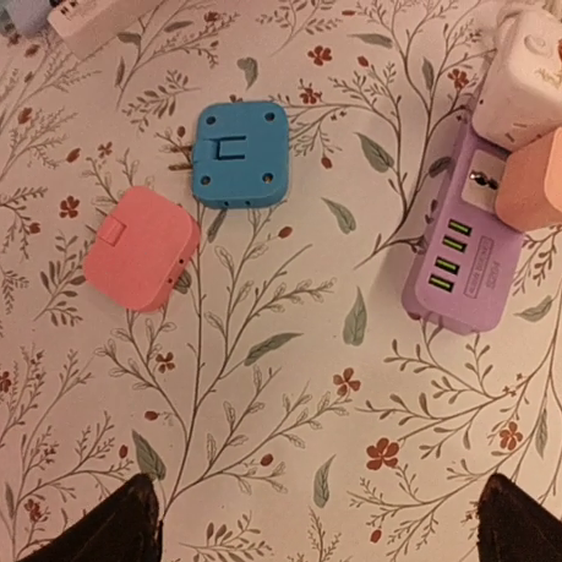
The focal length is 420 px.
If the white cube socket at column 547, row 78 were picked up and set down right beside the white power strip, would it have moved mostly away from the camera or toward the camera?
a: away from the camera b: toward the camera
a
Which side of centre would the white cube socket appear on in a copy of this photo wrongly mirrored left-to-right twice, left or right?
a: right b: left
a
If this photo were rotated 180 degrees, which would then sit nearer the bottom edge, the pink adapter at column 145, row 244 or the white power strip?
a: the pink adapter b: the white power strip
b
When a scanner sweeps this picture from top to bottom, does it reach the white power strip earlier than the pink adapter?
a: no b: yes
b
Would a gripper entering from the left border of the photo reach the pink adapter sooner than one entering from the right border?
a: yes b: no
a
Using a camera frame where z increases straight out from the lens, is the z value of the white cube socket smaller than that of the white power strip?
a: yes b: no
a
